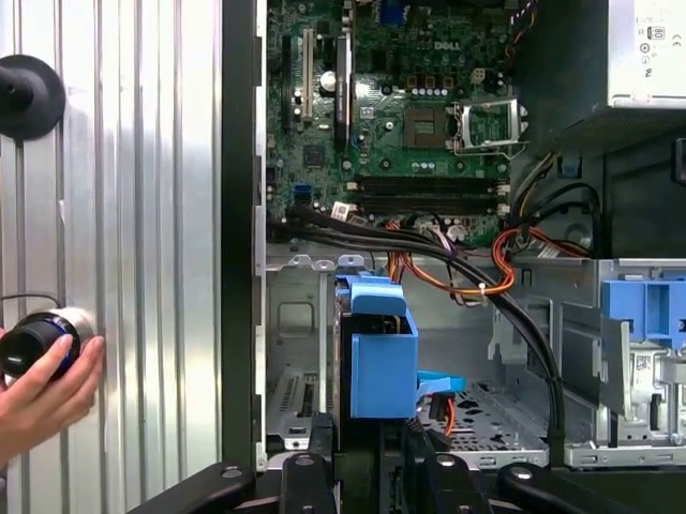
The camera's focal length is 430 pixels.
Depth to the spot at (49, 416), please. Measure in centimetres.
38.5cm.
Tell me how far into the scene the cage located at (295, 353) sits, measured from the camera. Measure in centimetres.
43.3cm.
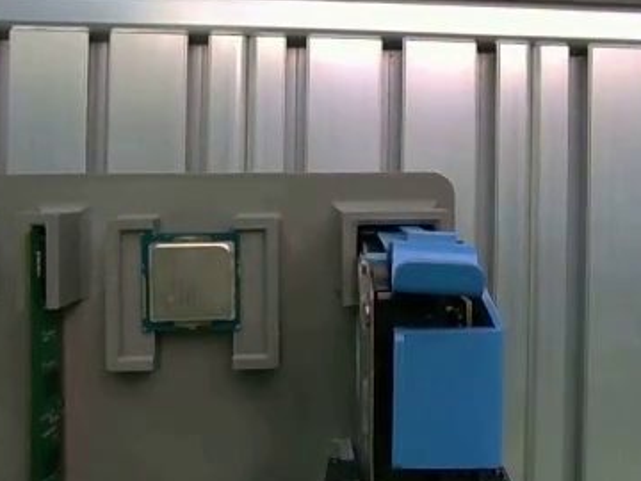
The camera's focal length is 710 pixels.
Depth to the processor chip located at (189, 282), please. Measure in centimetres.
27.3cm.
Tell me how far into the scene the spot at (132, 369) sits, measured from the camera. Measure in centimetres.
27.8cm.
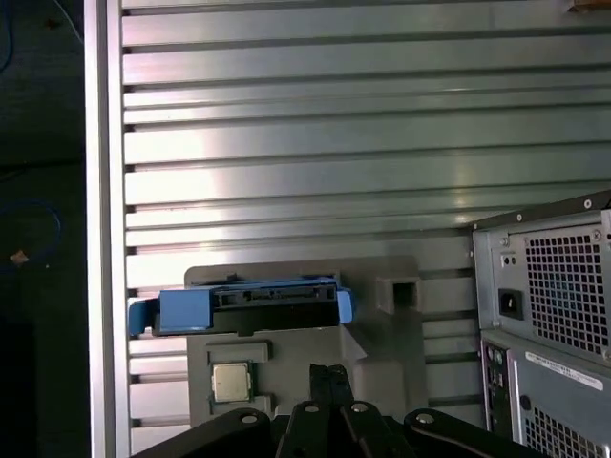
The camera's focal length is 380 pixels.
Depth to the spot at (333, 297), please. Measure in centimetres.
20.3cm.
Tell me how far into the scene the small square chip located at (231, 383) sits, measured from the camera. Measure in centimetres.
32.7cm.
